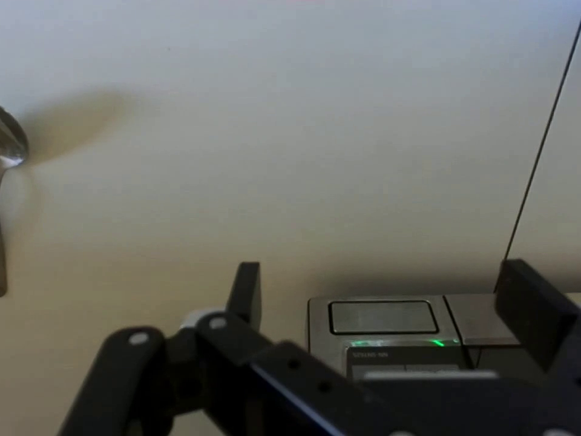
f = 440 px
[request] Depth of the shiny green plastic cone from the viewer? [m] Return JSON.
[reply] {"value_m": null}
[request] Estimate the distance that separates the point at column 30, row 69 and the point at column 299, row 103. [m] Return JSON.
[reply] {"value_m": 0.15}
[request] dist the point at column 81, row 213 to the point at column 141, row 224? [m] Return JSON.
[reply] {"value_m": 0.04}
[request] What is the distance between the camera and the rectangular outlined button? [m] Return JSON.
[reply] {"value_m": 0.28}
